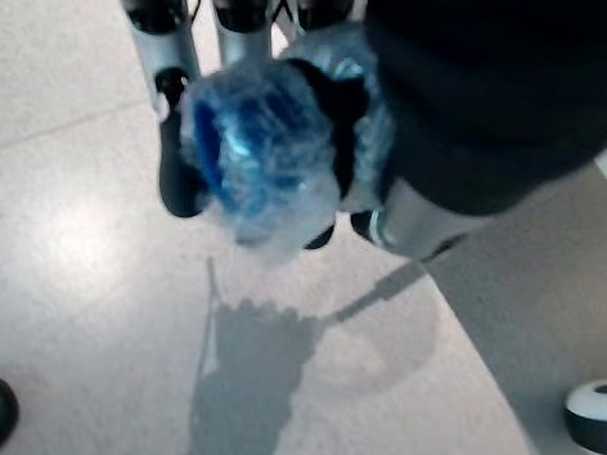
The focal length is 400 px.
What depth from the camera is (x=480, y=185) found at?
0.080 metres

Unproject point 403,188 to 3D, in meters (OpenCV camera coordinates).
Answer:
(0.023, -0.009, 0.092)

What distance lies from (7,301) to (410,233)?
373 mm

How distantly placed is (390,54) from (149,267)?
35.3 cm

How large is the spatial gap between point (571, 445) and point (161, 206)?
1.666 feet

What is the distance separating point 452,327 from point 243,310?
23.0cm

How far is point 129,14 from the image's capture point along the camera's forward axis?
0.370 ft

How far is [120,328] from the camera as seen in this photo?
35.4cm

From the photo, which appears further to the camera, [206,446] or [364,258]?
[364,258]

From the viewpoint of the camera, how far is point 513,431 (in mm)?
422

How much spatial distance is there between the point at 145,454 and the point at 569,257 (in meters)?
0.524

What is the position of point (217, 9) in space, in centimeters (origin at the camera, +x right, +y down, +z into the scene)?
(-2.6, -6.6, 12.4)

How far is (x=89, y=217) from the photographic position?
1.250 ft

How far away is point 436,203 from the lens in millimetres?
89

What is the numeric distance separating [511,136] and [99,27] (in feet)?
1.669

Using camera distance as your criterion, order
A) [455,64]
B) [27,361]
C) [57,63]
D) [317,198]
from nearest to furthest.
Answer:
[455,64], [317,198], [27,361], [57,63]

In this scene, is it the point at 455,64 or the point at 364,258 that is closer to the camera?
the point at 455,64

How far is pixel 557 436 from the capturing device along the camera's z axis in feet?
1.423

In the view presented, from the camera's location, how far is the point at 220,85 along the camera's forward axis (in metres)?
0.099

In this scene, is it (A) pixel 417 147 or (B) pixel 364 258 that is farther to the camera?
(B) pixel 364 258

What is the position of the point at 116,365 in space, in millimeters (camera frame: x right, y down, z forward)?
(-163, 120, 343)

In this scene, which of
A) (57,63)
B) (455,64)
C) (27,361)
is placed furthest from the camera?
(57,63)

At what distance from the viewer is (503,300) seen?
47.0 centimetres
